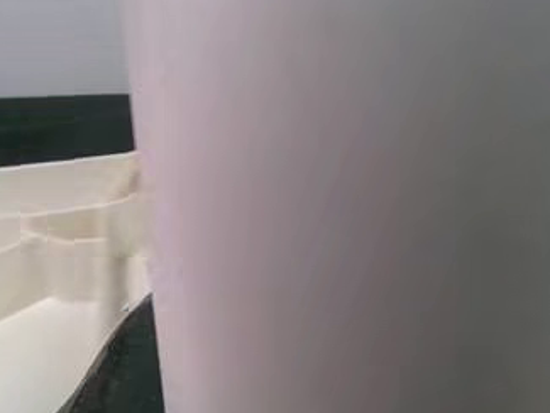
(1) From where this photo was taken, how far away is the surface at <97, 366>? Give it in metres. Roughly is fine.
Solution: 0.07
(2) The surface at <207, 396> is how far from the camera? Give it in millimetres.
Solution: 55
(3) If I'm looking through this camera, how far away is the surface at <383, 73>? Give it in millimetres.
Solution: 46
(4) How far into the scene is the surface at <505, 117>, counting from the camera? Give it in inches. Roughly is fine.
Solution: 2
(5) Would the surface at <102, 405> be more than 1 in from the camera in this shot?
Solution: yes
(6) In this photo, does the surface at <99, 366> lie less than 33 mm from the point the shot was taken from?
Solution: no
